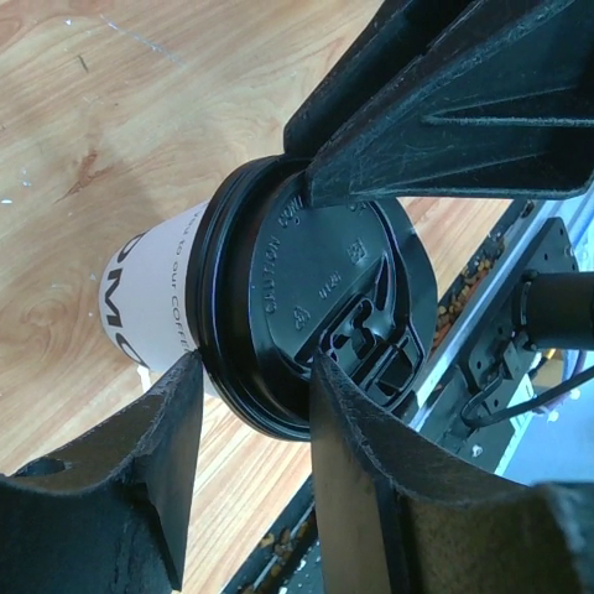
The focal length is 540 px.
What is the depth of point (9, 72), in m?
0.211
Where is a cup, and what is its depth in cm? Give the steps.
Location: (262, 281)
Edge pixels: (223, 397), (327, 208)
Size in pixels = √((327 − 223)² + (397 − 208)²) = 216 px
Real size ≈ 6.0 cm
Depth = focal length × real size / size in pixels = 540 × 6.0 / 216 = 15.0 cm
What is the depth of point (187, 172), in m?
0.261
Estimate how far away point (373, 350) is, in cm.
16.2
